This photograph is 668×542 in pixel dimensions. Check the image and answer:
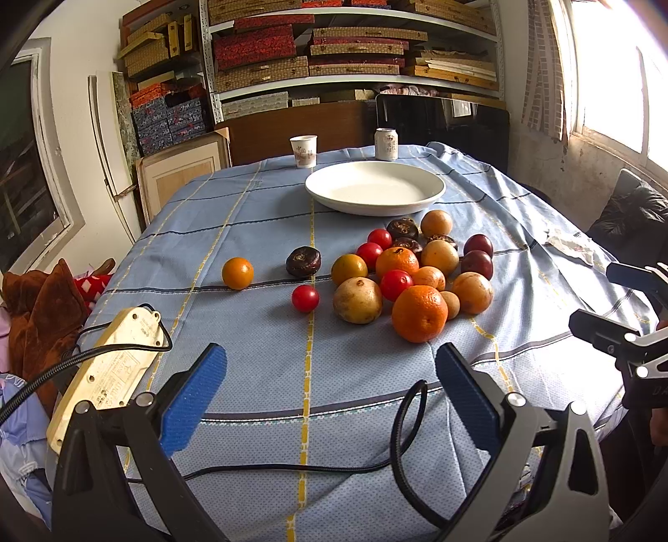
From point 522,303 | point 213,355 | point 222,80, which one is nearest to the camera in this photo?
point 213,355

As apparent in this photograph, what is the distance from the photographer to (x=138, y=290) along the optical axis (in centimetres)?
29.7

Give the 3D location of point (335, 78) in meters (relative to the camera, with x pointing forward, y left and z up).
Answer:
(1.142, -0.029, 1.109)

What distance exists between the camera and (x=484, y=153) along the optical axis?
1.324m

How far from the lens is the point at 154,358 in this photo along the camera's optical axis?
21.1 cm

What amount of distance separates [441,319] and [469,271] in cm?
9.8

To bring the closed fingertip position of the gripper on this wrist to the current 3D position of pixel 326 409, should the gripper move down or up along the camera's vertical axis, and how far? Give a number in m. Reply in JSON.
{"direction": "down", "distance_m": 0.059}

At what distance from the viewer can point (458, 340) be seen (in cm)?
20.0

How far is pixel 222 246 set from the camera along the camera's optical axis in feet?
1.208

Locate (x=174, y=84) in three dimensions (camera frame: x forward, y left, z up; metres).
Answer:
(1.147, 1.070, 1.304)

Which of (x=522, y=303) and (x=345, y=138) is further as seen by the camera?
(x=345, y=138)

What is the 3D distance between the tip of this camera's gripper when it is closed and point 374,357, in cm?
8.3

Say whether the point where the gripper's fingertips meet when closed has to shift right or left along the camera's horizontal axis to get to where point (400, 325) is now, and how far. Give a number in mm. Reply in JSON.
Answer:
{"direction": "right", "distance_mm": 56}

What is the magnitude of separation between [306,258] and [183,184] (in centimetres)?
139.1

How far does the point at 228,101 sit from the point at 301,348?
1.554 meters

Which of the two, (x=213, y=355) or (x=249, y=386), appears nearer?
(x=213, y=355)

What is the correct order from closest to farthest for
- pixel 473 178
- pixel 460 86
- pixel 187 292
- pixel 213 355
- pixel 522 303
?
1. pixel 213 355
2. pixel 522 303
3. pixel 187 292
4. pixel 473 178
5. pixel 460 86

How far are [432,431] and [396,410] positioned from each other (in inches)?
1.16

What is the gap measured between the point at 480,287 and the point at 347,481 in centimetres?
20.0

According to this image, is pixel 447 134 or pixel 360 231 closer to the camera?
pixel 360 231

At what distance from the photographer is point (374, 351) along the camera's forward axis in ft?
0.669

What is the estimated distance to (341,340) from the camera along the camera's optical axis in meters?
0.217

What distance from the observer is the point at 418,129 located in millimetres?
1252

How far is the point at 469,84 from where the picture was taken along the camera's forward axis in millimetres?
1137

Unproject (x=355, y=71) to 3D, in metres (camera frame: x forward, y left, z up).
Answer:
(1.119, -0.146, 1.161)

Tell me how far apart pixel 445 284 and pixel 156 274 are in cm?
38.5

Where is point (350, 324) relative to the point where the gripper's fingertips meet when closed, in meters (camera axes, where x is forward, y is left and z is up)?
(0.103, -0.019, -0.011)
